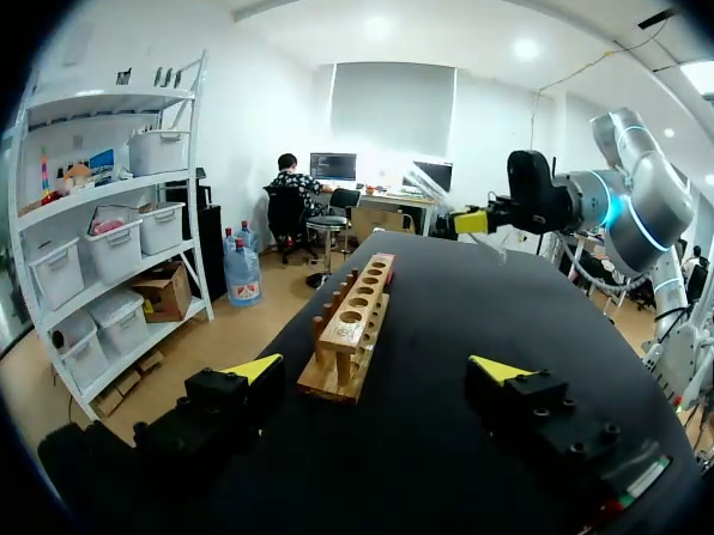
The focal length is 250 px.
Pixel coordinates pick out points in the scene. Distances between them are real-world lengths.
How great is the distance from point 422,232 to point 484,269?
1.924 meters

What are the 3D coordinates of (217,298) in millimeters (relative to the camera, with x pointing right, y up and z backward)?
(-1106, -243, -1768)

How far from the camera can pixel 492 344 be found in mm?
339

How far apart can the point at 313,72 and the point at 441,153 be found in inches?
79.95

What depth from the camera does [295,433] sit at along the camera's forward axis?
0.199m

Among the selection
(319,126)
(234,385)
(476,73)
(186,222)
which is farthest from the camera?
(319,126)

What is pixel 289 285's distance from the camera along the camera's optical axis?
211.2 cm

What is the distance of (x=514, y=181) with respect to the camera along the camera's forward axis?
285 mm

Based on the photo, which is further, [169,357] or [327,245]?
[327,245]

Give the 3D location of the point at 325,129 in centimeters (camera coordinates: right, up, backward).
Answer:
(-42.6, 173.9, -284.5)

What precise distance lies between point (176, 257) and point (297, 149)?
207.1 centimetres

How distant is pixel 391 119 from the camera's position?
256.2 centimetres

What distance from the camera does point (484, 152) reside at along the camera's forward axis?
237.3 centimetres

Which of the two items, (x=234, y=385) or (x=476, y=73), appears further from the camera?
(x=476, y=73)

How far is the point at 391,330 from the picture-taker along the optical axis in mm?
373

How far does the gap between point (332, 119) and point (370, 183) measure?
3.270 feet

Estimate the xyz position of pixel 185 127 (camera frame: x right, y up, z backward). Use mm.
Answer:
(-1335, 1055, -1371)

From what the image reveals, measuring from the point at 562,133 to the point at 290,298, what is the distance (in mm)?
3425

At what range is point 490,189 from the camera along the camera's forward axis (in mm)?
2496

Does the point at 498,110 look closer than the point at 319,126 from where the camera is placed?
Yes

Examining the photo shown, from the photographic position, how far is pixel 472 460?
16.7cm

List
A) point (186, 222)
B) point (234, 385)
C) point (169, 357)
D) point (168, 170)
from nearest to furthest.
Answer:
point (234, 385) < point (168, 170) < point (169, 357) < point (186, 222)

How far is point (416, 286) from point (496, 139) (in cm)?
271.2
